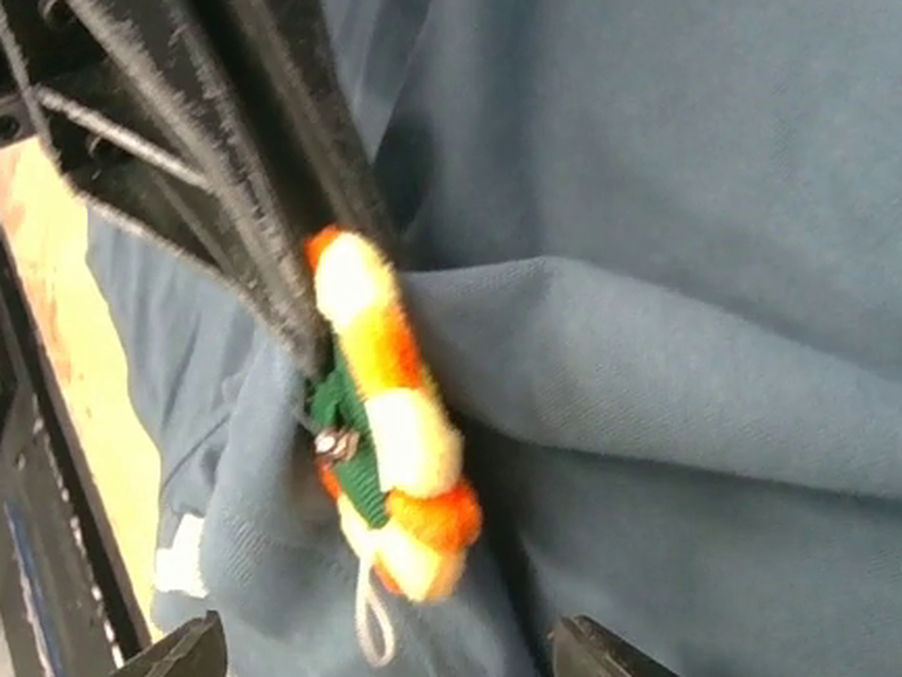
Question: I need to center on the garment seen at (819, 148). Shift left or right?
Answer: For the garment seen at (819, 148), it's right.

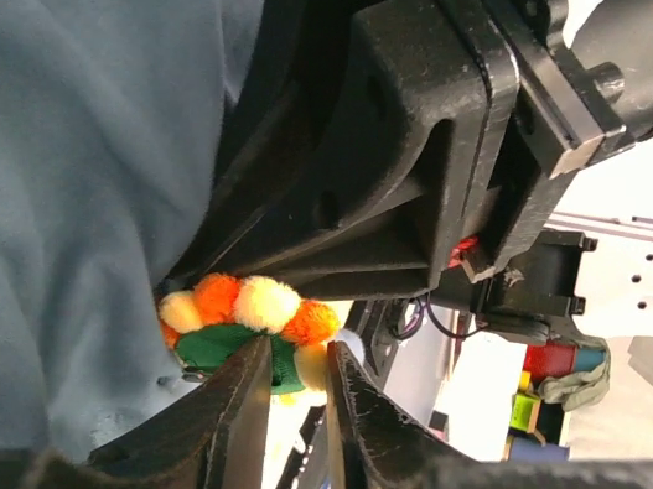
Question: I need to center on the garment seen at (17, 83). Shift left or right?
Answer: For the garment seen at (17, 83), it's left.

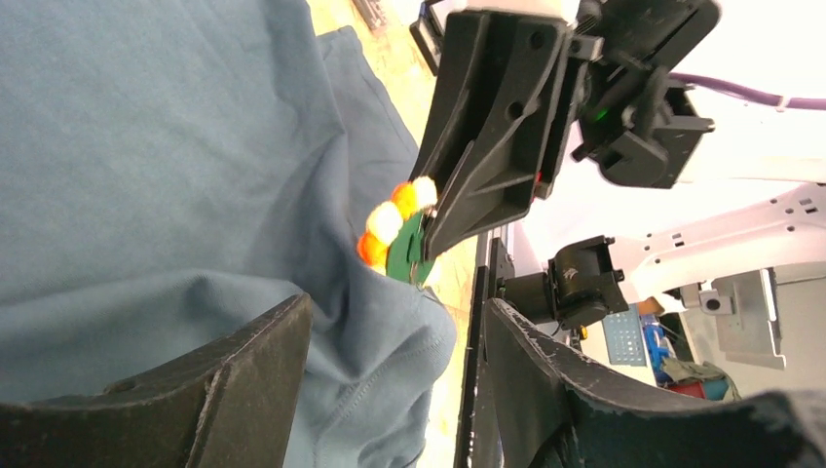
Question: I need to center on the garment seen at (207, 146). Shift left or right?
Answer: For the garment seen at (207, 146), it's left.

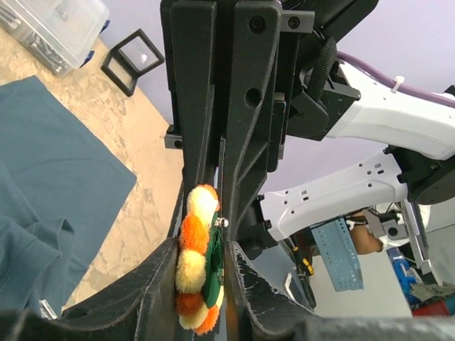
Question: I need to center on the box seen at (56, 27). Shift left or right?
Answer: For the box seen at (56, 27), it's left.

